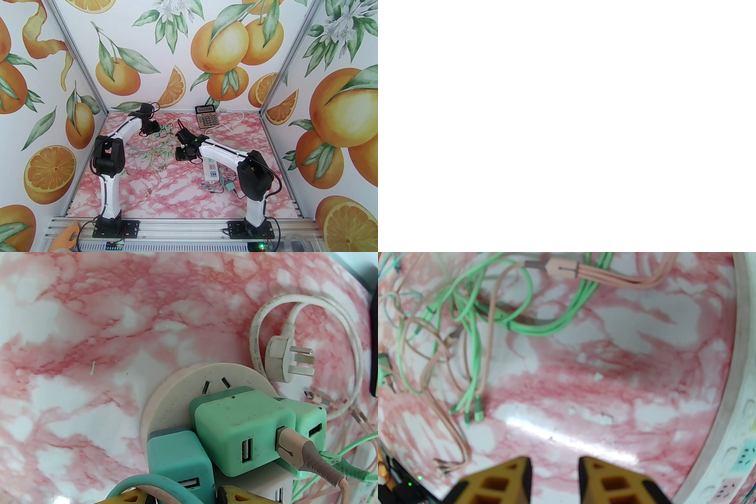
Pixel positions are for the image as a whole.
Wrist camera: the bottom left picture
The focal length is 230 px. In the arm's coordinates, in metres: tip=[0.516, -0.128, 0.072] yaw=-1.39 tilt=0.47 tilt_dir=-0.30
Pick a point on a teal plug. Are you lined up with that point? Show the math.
Teal plug: pixel (174, 452)
Spot straight below the gripper: (151, 443)
Error right in the picture ≈ 0.001 m
Error up in the picture ≈ 0.016 m, after correcting for the viewing angle (in raw pixels, the point is below the landing spot)
Picture right, in the arm's axes = (cos(yaw), sin(yaw)) = (cos(-1.39), sin(-1.39)) = (0.180, -0.984)
Picture up, in the arm's axes = (-sin(yaw), cos(yaw)) = (0.984, 0.180)
Move = error right · picture right + error up · picture up = 0.001 · (0.180, -0.984) + 0.016 · (0.984, 0.180) = (0.016, 0.002) m
Target = tip + move = (0.516, -0.128) + (0.016, 0.002) = (0.532, -0.126) m
Length of the move = √(0.016² + 0.002²) = 0.016 m
Lined up (within 0.02 m)? 0.016 < 0.02, so yes
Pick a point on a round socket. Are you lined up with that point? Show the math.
Round socket: pixel (177, 392)
Spot straight below the gripper: (151, 443)
Error right in the picture ≈ 0.011 m
Error up in the picture ≈ 0.039 m
Picture right, in the arm's axes = (cos(yaw), sin(yaw)) = (cos(-1.39), sin(-1.39)) = (0.180, -0.984)
Picture up, in the arm's axes = (-sin(yaw), cos(yaw)) = (0.984, 0.180)
Move = error right · picture right + error up · picture up = 0.011 · (0.180, -0.984) + 0.039 · (0.984, 0.180) = (0.040, -0.004) m
Target = tip + move = (0.516, -0.128) + (0.040, -0.004) = (0.556, -0.132) m
Length of the move = √(0.040² + (-0.004)²) = 0.040 m
Lined up (within 0.02 m)? 0.040 ≥ 0.02, so no
